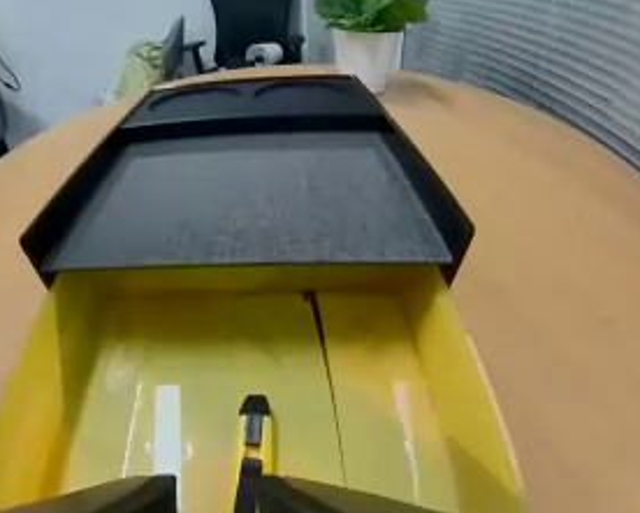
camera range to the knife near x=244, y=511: 12.0 cm
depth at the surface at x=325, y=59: 178.5 cm
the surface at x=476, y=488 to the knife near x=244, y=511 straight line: 9.6 cm
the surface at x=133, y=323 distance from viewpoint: 18.3 cm
